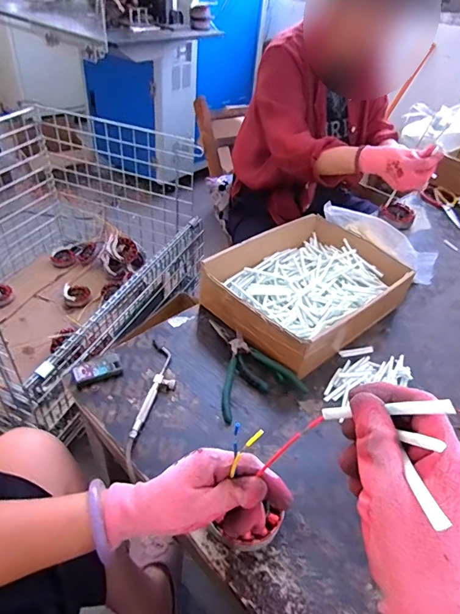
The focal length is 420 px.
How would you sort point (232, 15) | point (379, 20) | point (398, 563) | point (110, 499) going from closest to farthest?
point (398, 563) → point (110, 499) → point (379, 20) → point (232, 15)

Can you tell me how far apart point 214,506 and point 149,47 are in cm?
182.7

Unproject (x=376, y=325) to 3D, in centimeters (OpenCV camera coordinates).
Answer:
(26.3, 3.4, 75.1)

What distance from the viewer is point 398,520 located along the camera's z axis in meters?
0.213

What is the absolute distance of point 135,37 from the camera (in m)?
1.567

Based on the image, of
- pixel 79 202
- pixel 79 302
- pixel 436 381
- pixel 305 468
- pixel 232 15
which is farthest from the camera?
pixel 232 15

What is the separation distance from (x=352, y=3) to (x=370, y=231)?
57.0cm

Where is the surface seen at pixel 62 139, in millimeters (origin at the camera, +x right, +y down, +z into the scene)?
(-555, -555, 1381)

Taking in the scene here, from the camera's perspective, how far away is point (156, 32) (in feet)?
5.327

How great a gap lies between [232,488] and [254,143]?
966 mm

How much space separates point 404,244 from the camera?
2.431ft

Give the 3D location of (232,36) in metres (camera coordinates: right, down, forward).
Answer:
(0.013, -1.270, 1.955)

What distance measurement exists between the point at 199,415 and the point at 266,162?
0.778 m

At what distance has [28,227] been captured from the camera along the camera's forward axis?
1.501 m

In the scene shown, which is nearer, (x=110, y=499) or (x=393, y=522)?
(x=393, y=522)

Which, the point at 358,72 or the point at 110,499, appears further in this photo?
the point at 358,72

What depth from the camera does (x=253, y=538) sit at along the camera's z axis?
44.0cm

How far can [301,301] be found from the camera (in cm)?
73.6

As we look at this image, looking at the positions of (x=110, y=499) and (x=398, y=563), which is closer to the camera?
(x=398, y=563)

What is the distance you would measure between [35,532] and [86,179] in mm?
1335

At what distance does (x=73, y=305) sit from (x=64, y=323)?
0.250ft

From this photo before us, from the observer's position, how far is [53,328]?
4.260ft

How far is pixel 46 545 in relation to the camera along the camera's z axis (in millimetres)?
356
